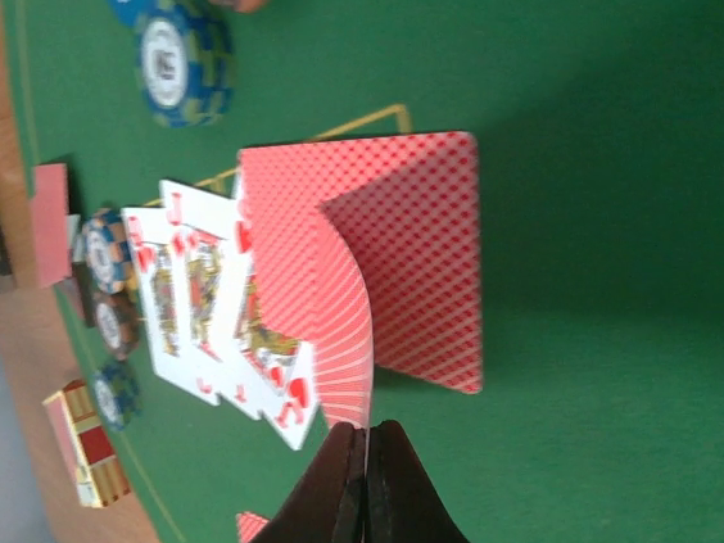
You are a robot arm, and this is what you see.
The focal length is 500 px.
Question: The bowed red-backed paper playing card near (320,274) — depth? Report lengths in millimeters. Leave out the unit.
Answer: 149

Question: Any idea how far the spot at pixel (113,422) is from the bowed red-backed paper playing card near (320,274)? Report lengths in millimeters. Leave out the unit.
Answer: 224

Question: Need the farther of the spot at pixel (113,422) and the round green felt mat near (596,221) from the camera.
Answer: spot at pixel (113,422)

Question: Please determine whether the spot at pixel (170,161) is closer to the camera than the spot at pixel (458,506). (Y/N)
Answer: N

Question: What's the distance from my viewpoint to the spot at pixel (163,534)? Report lengths in millimeters. Leave out the unit.
Answer: 331

